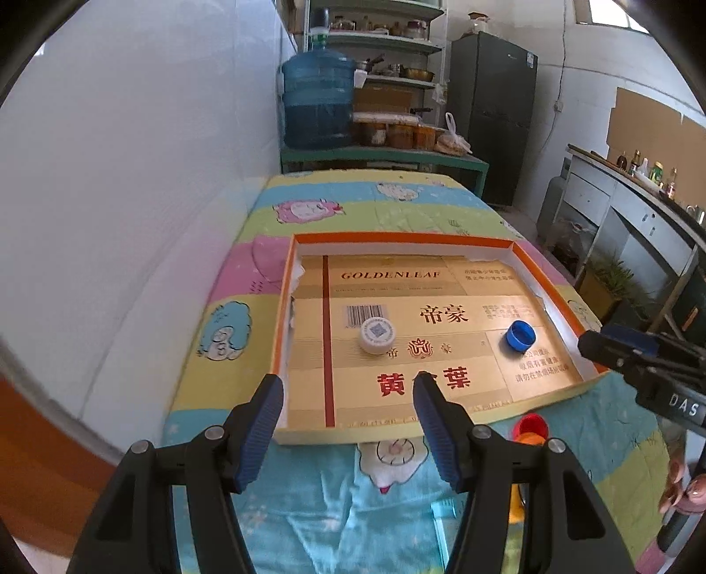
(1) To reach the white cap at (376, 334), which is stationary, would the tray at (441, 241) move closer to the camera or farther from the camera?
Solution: closer
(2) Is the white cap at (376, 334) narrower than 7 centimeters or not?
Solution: Yes.
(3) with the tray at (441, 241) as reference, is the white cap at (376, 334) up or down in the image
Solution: down
